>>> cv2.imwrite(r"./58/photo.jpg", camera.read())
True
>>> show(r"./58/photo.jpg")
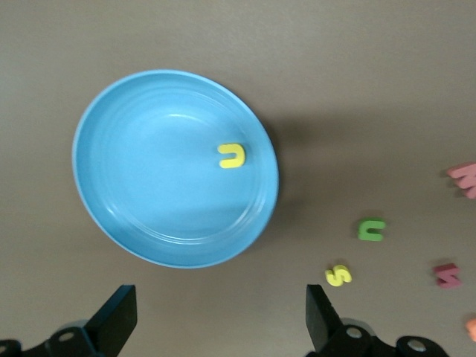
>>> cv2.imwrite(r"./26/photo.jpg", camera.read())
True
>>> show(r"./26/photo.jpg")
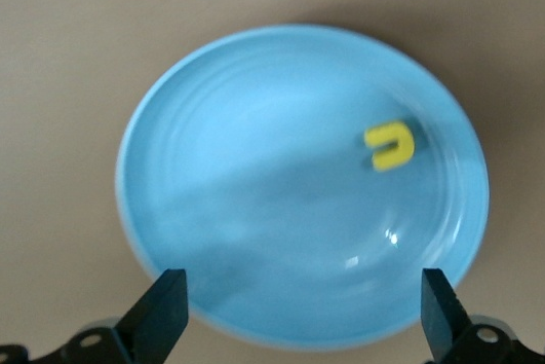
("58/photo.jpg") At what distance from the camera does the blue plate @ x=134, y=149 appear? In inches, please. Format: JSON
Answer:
{"result_in": 11.3}
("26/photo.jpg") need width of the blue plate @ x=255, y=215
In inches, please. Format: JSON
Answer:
{"result_in": 7.6}
